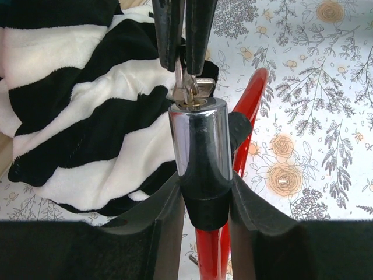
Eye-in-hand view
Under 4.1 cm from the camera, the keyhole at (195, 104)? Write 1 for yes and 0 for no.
0
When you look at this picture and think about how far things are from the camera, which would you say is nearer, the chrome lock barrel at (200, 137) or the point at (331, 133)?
The closer one is the chrome lock barrel at (200, 137).
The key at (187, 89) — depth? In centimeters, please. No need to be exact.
About 10 cm from the camera.
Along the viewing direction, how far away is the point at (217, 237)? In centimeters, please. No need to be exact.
It's about 12 cm away.
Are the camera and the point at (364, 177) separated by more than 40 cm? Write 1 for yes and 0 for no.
0
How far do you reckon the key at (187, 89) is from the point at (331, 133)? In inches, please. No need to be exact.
Roughly 11 in in a straight line.
